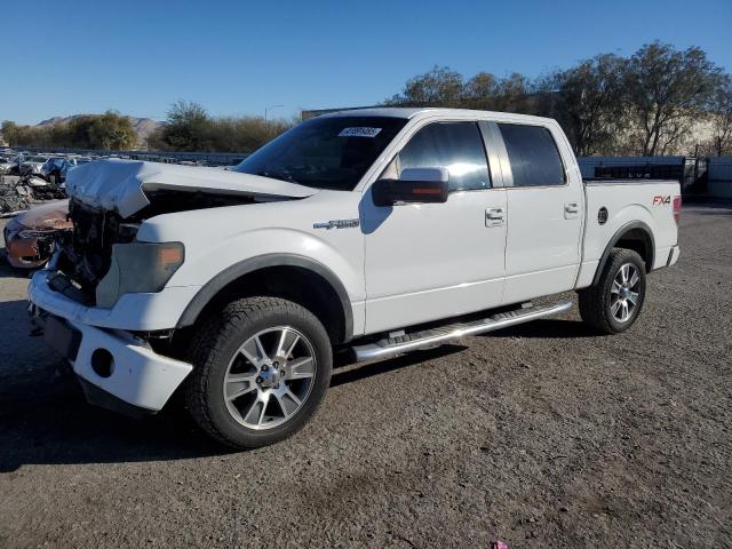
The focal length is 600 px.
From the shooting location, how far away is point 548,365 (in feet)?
16.2

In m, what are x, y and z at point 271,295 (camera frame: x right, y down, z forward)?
(-0.59, 0.13, 3.74)

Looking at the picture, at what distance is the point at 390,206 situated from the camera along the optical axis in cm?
382

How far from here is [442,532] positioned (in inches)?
106

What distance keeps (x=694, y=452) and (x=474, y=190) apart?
7.16ft

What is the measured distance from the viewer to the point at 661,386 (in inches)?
177

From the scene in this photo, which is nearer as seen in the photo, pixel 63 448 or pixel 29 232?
pixel 63 448

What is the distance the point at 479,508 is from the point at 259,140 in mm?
62787

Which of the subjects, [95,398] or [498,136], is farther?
[498,136]

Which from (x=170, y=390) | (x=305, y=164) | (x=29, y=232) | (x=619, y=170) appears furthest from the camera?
(x=619, y=170)

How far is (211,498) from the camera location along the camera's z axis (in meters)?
2.96

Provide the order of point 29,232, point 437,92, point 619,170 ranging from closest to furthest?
1. point 29,232
2. point 619,170
3. point 437,92

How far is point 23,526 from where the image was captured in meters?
2.70

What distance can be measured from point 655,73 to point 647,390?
50785mm

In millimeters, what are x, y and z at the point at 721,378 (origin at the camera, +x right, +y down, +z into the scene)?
(2772, 808, 4656)

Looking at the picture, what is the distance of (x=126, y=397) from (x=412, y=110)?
9.02 feet

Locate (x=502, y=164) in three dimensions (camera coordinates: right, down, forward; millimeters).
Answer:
(1058, -854, 4617)

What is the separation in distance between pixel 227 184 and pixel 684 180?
90.7 ft

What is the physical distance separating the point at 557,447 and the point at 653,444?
0.60 m

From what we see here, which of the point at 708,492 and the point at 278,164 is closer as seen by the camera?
the point at 708,492

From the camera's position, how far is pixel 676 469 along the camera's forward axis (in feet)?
10.8

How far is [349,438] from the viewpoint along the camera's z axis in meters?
3.61

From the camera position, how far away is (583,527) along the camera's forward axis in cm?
277
